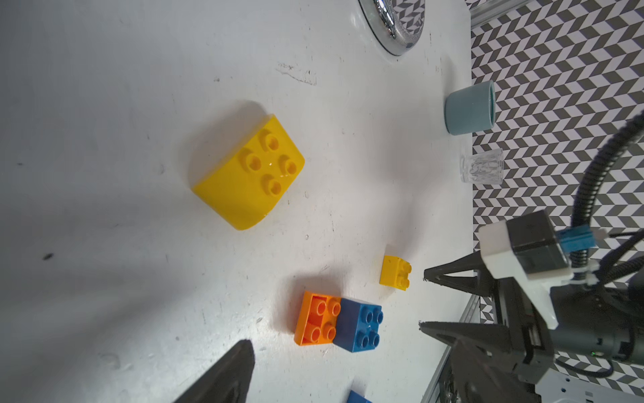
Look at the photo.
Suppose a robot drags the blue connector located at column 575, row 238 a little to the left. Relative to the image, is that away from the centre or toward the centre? Toward the centre.
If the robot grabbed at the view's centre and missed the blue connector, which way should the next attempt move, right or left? Right.
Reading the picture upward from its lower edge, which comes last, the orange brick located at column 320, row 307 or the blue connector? The blue connector.
